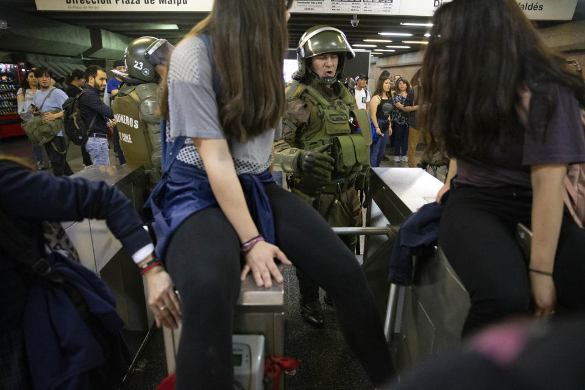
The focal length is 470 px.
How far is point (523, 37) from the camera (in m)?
1.536
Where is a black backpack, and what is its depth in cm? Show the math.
Location: (75, 120)
Edges: (72, 96), (79, 144)
Apparent size = sqrt((79 - 72)**2 + (144 - 96)**2) = 49 px
Physical size ~ 50.4 cm
Distance = focal length * physical size / apparent size = 470 * 50.4 / 49 = 483.4 cm
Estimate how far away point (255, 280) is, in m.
1.492
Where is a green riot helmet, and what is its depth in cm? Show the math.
Location: (322, 46)
Edges: (297, 72), (344, 34)
Apparent size = sqrt((344 - 297)**2 + (72 - 34)**2) = 60 px
Physical size ~ 33.8 cm
Distance = focal length * physical size / apparent size = 470 * 33.8 / 60 = 264.8 cm
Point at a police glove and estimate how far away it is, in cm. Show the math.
Location: (315, 163)
Edges: (295, 156), (334, 168)
Apparent size = sqrt((334 - 295)**2 + (168 - 156)**2) = 41 px
Physical size ~ 20.5 cm
Distance = focal length * physical size / apparent size = 470 * 20.5 / 41 = 235.0 cm
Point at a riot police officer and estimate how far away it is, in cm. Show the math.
Location: (323, 142)
Edges: (323, 25), (323, 323)
Apparent size = 323 - 25 = 298 px
Physical size ~ 165.3 cm
Distance = focal length * physical size / apparent size = 470 * 165.3 / 298 = 260.7 cm
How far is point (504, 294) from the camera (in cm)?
143.9
